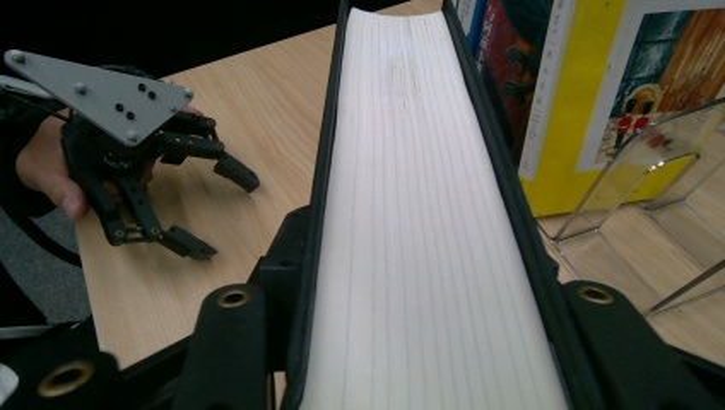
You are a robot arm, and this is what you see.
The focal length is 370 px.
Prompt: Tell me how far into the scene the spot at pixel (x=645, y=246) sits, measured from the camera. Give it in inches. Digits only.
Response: 12.1

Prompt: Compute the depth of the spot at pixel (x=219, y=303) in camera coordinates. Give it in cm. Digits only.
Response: 6.8

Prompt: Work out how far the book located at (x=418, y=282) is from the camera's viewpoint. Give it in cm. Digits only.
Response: 7.3

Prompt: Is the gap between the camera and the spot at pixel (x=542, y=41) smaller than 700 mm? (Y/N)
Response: Y

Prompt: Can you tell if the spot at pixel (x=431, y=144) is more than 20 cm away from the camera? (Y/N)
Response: N

